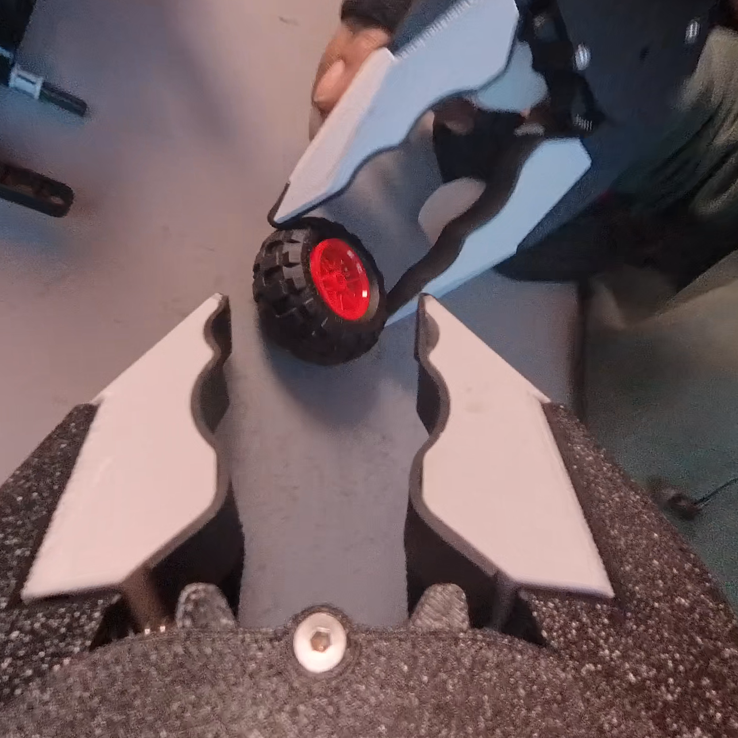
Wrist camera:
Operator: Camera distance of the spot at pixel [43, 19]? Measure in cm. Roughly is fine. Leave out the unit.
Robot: 14
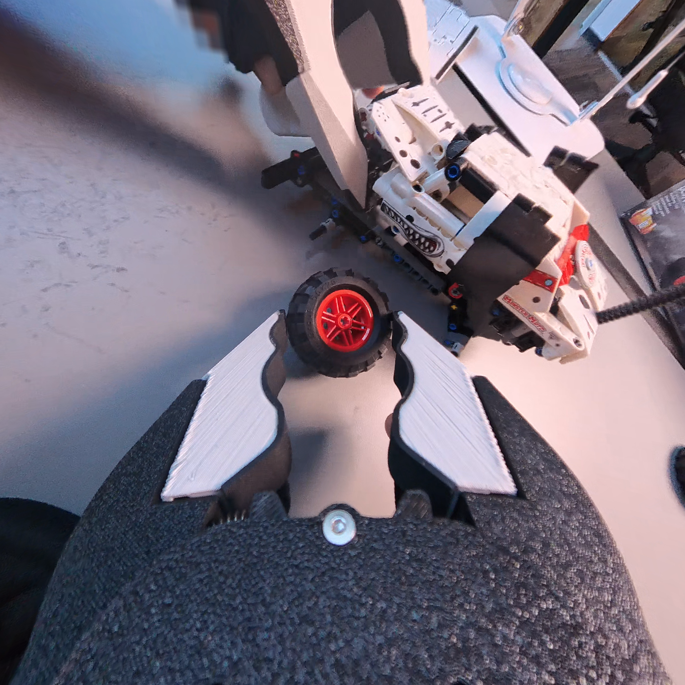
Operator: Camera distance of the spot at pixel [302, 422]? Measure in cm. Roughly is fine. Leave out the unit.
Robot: 16
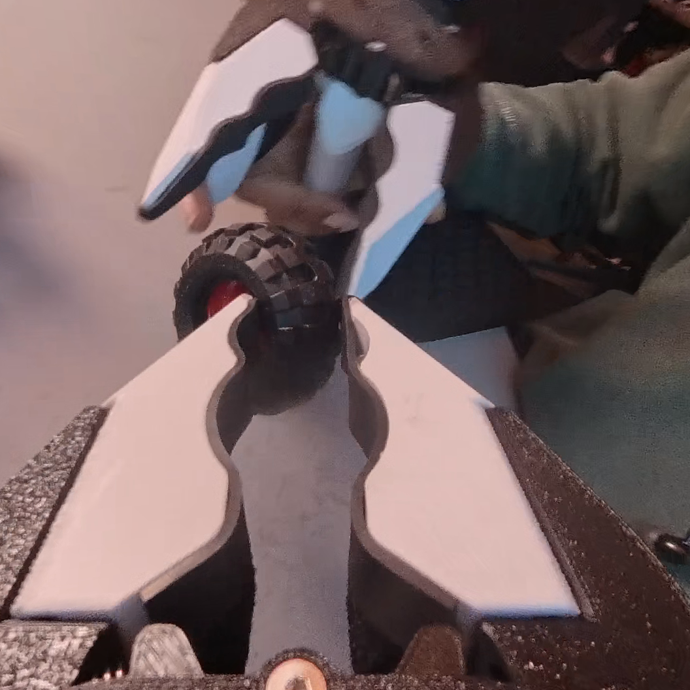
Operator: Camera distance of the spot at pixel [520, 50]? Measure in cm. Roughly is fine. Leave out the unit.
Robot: 134
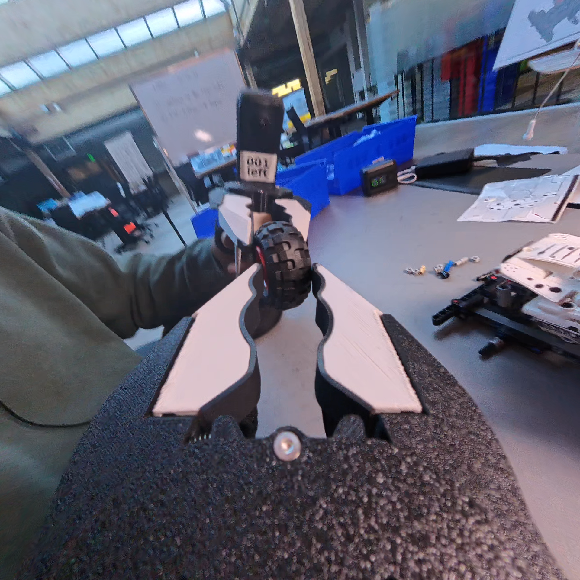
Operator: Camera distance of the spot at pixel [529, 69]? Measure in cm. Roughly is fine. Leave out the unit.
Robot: 327
